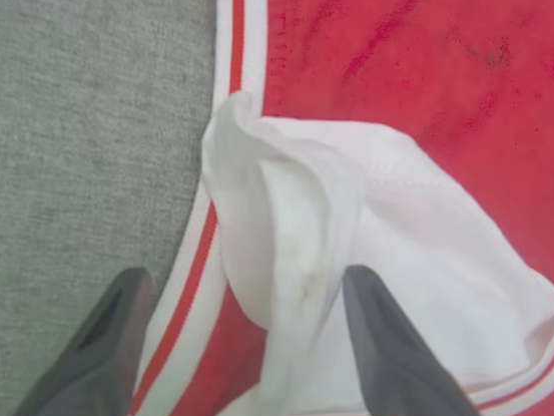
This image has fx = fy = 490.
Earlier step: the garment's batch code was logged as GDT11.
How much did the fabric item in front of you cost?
I can't tell from the photo.

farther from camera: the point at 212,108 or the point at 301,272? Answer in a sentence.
The point at 212,108 lies farther out.

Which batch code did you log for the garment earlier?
GDT11

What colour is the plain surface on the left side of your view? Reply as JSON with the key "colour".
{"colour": "grey"}

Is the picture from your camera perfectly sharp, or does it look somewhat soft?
It looks somewhat soft, with fine detail smeared.

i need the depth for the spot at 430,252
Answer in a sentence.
Its depth is about 13.6 centimetres.

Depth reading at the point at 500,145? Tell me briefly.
Approximately 18.0 centimetres.

